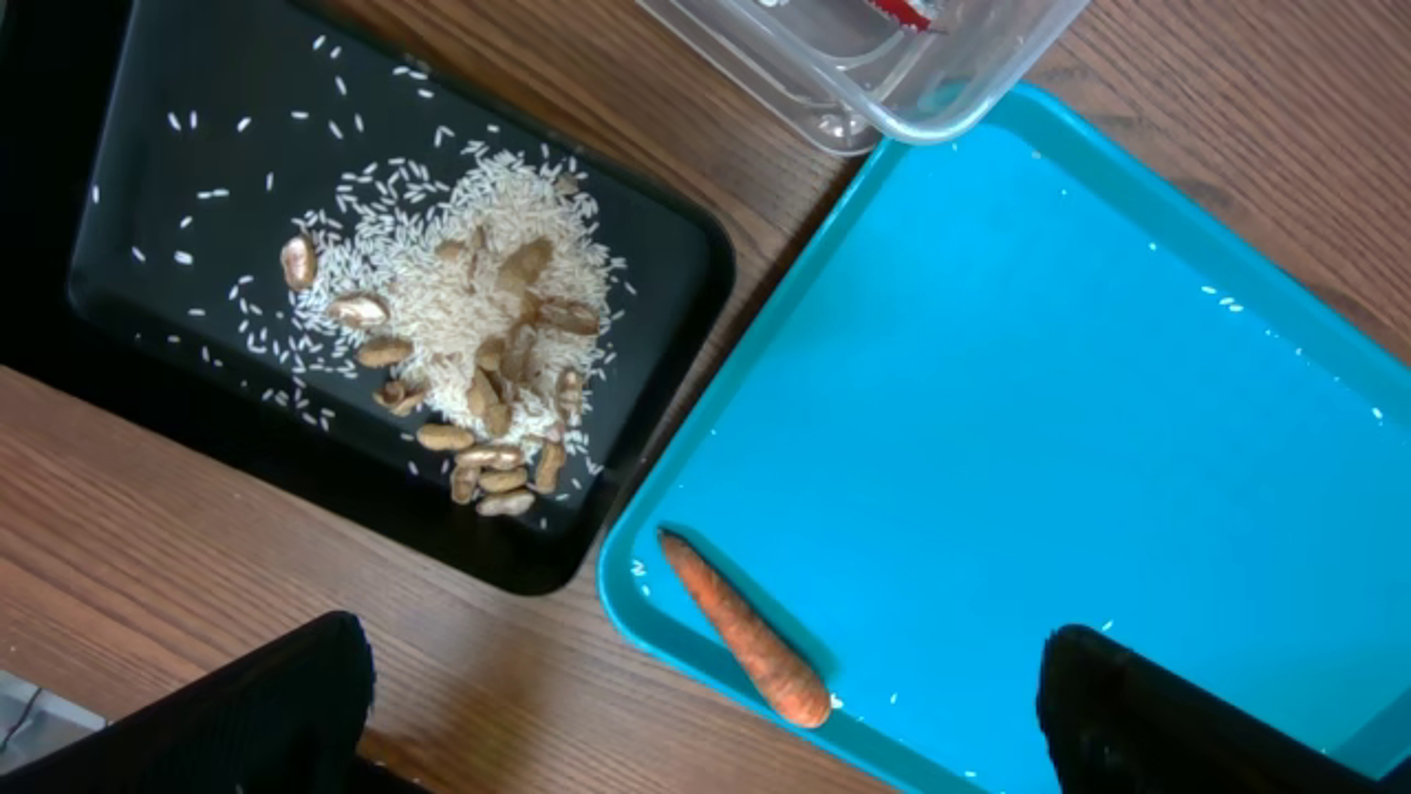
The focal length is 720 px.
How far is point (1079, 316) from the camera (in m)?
0.31
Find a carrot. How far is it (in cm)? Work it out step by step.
Pixel: (781, 673)
Opposite edges: (666, 558), (824, 721)
Span in the image = sqrt((824 - 666)^2 + (721 - 558)^2) = 227 px
Actual span: about 11.4 cm
Distance from the camera = focal length * actual span / span in the image = 720 * 11.4 / 227 = 36.2 cm
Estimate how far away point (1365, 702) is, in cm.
37.4
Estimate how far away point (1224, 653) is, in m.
0.37
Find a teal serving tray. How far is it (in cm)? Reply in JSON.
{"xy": [1046, 426], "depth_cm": 32.8}
